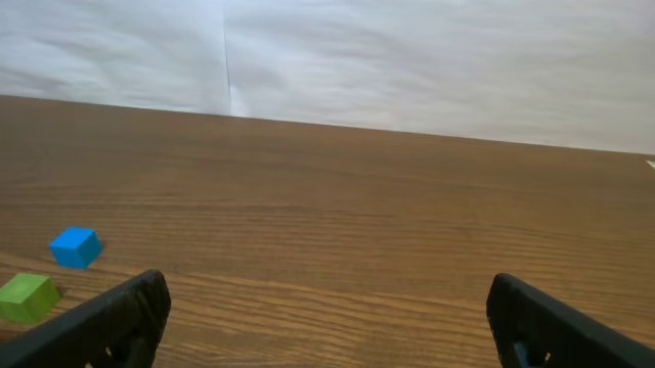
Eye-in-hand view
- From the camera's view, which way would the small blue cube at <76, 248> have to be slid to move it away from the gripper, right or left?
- left
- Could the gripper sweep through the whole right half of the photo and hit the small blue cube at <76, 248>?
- no
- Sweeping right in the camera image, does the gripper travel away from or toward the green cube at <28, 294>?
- away from
